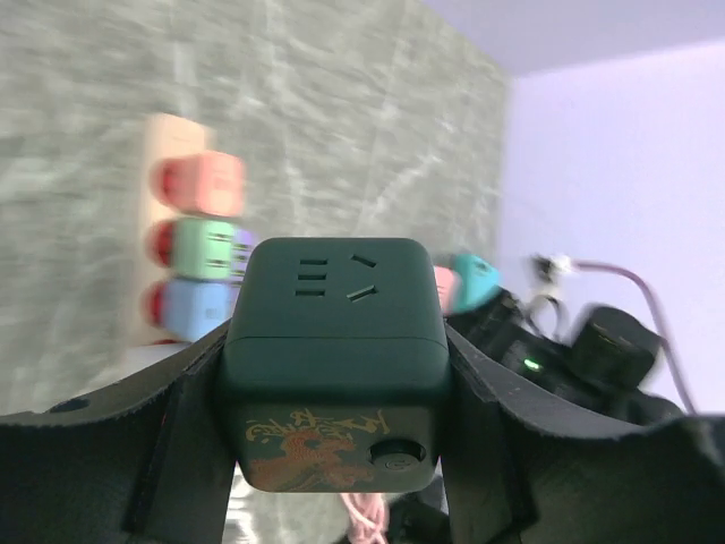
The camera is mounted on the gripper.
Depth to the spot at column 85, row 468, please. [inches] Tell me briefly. Along the camera's viewing axis, the spot at column 85, row 468 is 2.3 in out.
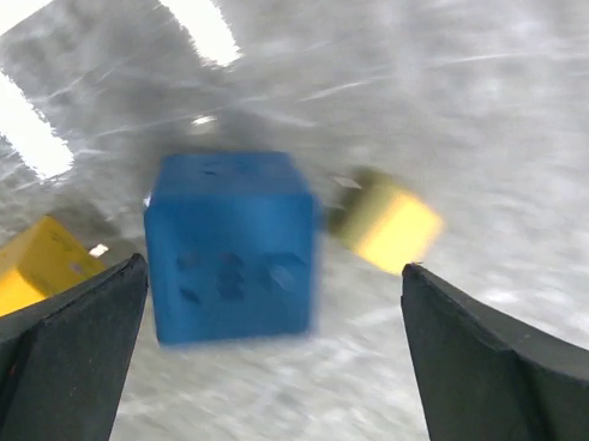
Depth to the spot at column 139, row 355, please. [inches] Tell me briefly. Along the camera's viewing axis, the spot at column 139, row 355 is 10.0 in out.
